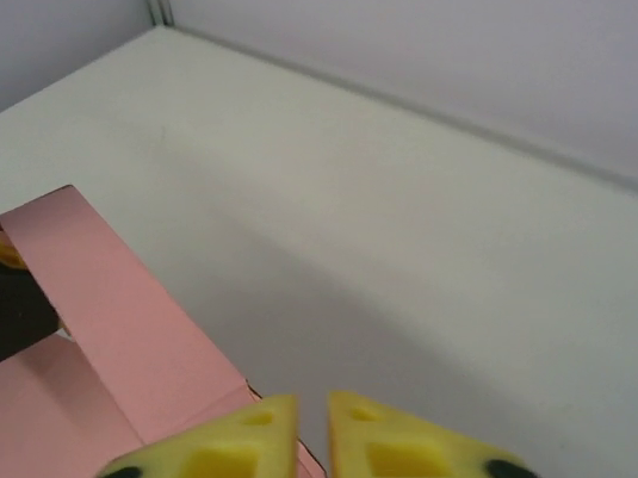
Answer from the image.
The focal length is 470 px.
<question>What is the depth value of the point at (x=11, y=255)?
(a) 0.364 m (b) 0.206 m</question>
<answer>(b) 0.206 m</answer>
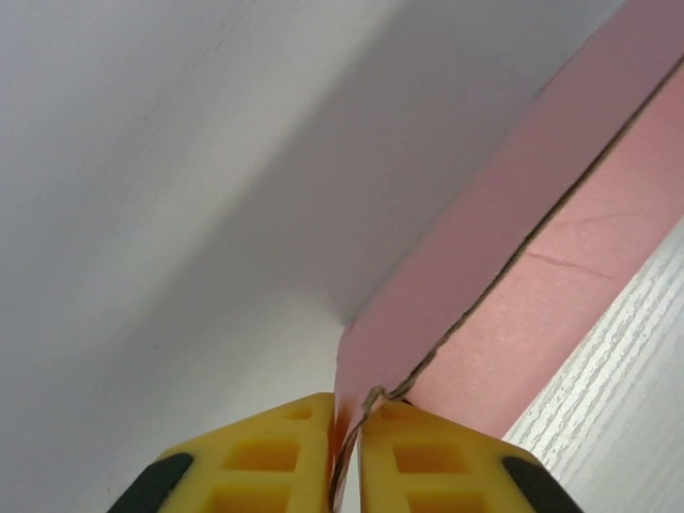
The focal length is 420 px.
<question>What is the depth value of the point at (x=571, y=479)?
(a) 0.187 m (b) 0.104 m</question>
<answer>(a) 0.187 m</answer>
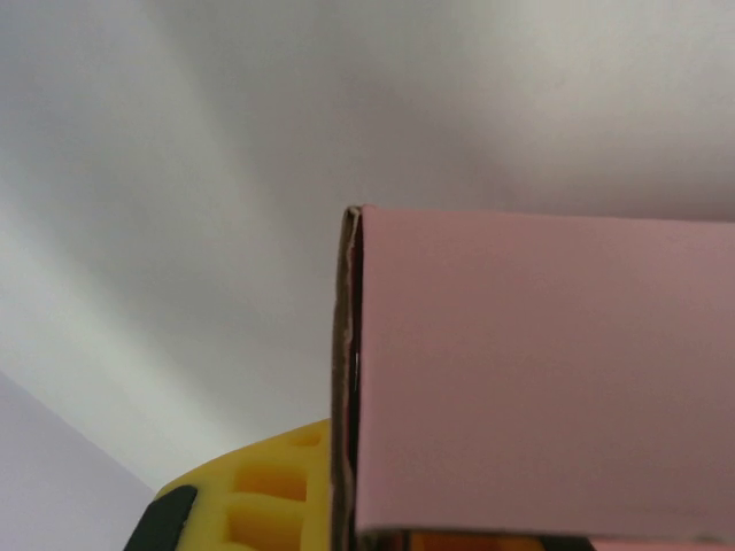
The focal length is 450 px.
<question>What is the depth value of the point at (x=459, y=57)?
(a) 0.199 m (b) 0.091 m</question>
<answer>(b) 0.091 m</answer>
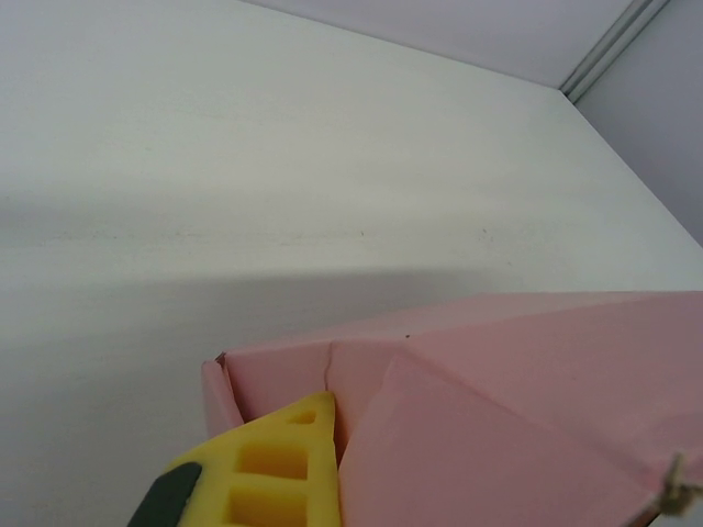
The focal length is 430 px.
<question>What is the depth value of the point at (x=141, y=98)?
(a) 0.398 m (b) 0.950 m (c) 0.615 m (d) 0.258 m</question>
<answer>(d) 0.258 m</answer>
